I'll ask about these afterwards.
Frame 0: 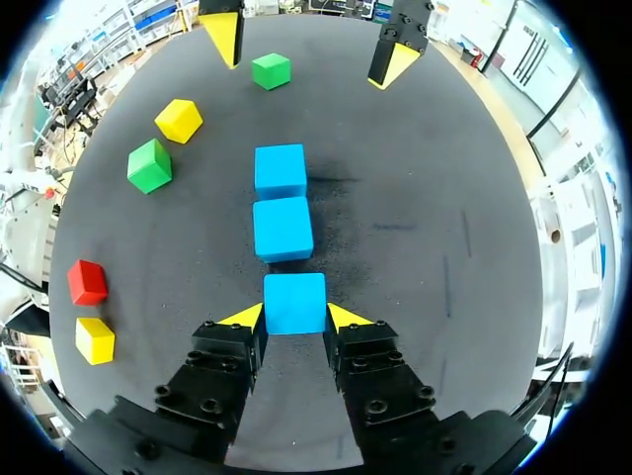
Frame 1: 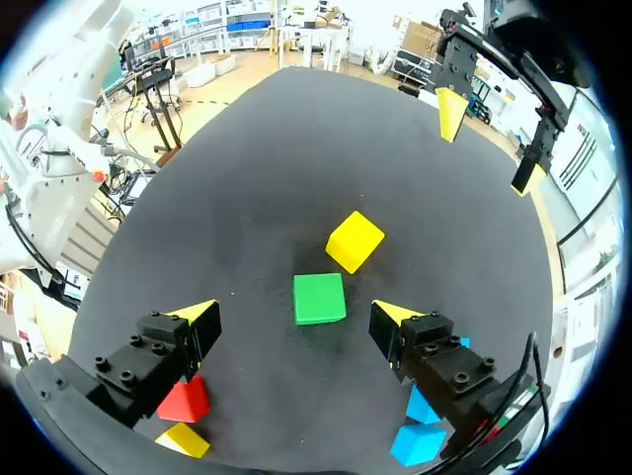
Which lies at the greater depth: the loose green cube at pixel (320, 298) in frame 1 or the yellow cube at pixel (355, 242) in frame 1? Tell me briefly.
The yellow cube is farther.
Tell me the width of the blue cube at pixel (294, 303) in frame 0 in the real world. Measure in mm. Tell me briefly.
30mm wide.
